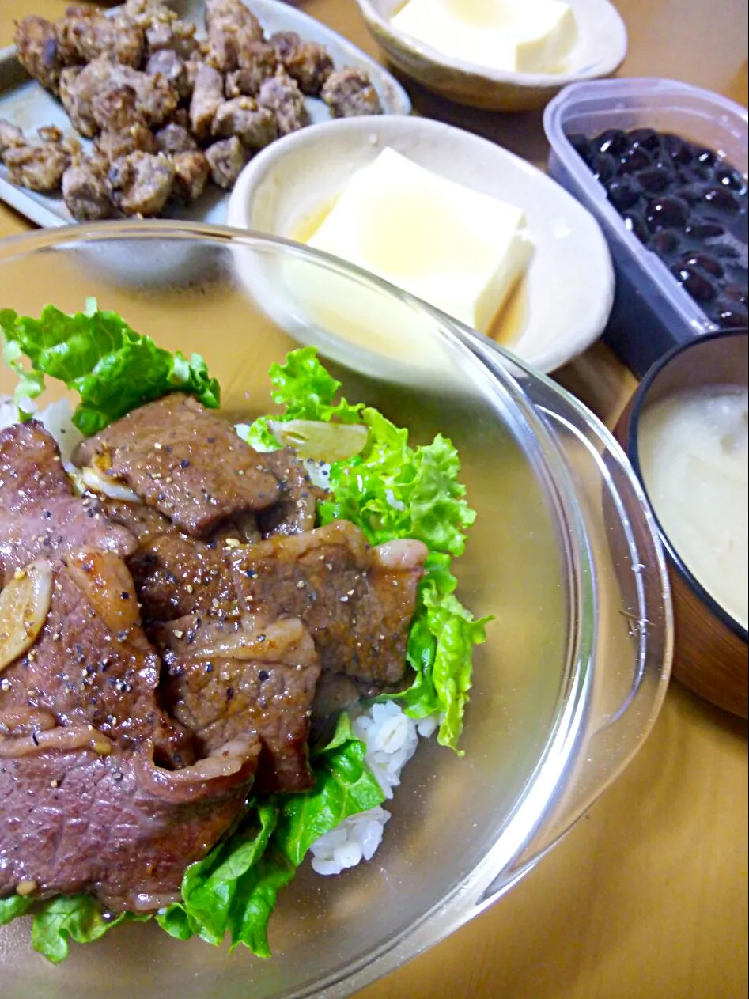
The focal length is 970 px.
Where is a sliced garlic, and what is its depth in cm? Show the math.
Location: (320, 439)
Edges: (273, 433), (365, 443)
Size in the image = sqrt((365 - 273)^2 + (443 - 433)^2) = 93 px
True size ≈ 2.9 cm
Depth = focal length * true size / size in the image = 970 * 2.9 / 93 = 30.2 cm
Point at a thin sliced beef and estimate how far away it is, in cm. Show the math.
Location: (183, 463)
Edges: (100, 433), (276, 501)
Size in the image = sqrt((276 - 100)^2 + (501 - 433)^2) = 189 px
True size ≈ 5.1 cm
Depth = focal length * true size / size in the image = 970 * 5.1 / 189 = 26.2 cm
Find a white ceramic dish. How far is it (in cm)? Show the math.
Location: (474, 164)
Edges: (270, 146), (611, 289)
Size in the image = sqrt((611 - 270)^2 + (289 - 146)^2) = 370 px
True size ≈ 14.2 cm
Depth = focal length * true size / size in the image = 970 * 14.2 / 370 = 37.2 cm
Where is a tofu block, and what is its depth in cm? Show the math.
Location: (429, 238)
Edges: (338, 198), (518, 276)
Size in the image = sqrt((518 - 338)^2 + (276 - 198)^2) = 196 px
True size ≈ 7.2 cm
Depth = focal length * true size / size in the image = 970 * 7.2 / 196 = 35.6 cm
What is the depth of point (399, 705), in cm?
27.7
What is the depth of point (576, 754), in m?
0.246
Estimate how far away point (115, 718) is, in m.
0.230
